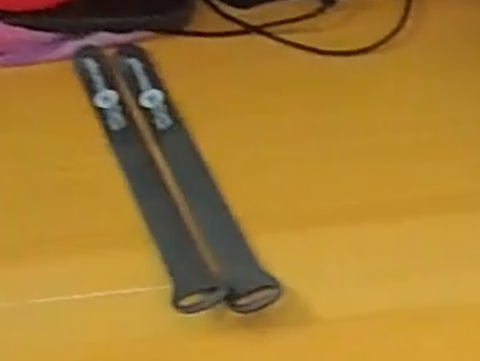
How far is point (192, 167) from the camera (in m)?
0.42
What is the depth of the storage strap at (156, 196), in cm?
42.9
